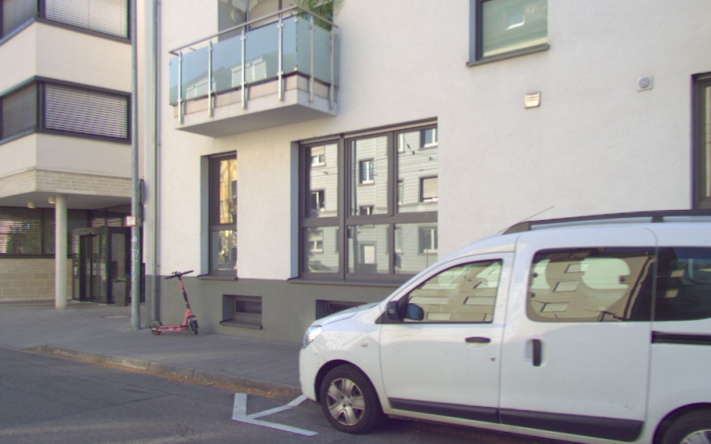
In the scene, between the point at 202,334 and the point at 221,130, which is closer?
the point at 202,334

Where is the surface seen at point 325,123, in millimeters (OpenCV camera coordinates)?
(-506, -1578, 9665)

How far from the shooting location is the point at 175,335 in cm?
969

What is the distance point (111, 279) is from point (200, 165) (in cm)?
836

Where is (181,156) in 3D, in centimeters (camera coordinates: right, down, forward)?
(-356, -131, 1190)

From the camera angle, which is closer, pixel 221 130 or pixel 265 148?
pixel 265 148

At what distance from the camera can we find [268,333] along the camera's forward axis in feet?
31.8

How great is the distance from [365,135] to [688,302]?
27.8ft

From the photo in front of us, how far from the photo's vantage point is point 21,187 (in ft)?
55.7

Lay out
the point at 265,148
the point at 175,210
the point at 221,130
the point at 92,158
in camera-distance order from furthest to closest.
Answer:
the point at 92,158 → the point at 175,210 → the point at 221,130 → the point at 265,148

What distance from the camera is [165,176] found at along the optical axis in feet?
40.0

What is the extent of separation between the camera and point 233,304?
1110cm

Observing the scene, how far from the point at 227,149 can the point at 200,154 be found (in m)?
0.61

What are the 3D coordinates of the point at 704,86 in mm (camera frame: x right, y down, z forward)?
(3911, -1475, 6649)

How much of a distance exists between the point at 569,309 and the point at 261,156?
7.45 metres

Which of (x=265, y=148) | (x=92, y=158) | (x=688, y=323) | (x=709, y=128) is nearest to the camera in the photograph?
(x=688, y=323)

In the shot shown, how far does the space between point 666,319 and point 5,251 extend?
73.1ft

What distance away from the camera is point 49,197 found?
65.5 feet

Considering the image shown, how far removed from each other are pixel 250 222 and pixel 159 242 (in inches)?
111

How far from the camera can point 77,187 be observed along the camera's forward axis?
17055mm

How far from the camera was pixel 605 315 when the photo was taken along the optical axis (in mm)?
3849

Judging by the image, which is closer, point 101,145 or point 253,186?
point 253,186

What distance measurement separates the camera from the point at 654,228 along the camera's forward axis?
387 cm
